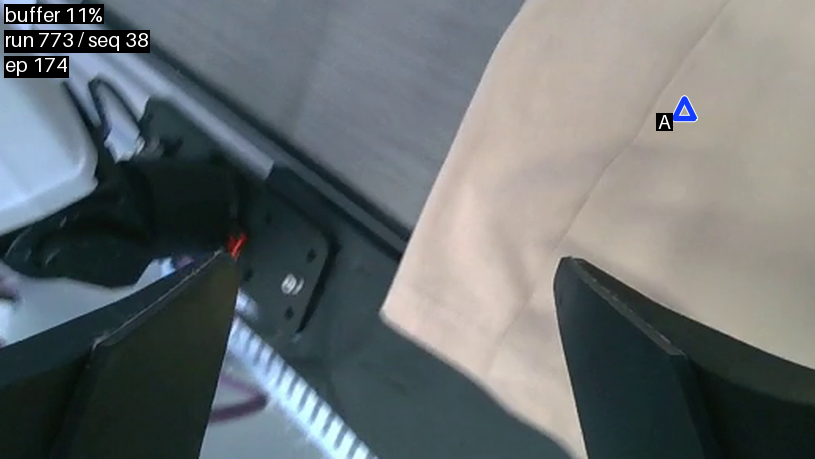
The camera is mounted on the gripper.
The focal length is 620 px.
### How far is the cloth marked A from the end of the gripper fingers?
Something like 14.9 cm.

